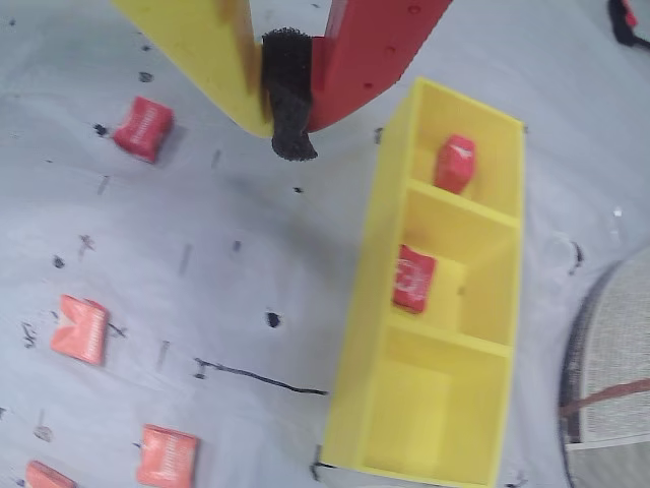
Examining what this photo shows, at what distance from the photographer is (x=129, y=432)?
17.3 cm

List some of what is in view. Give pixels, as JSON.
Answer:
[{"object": "glossy yellow box", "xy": [366, 337]}]

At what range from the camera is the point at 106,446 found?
0.554 ft

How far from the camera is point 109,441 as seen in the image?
170mm

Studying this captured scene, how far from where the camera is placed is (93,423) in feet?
0.557

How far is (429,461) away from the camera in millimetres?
208
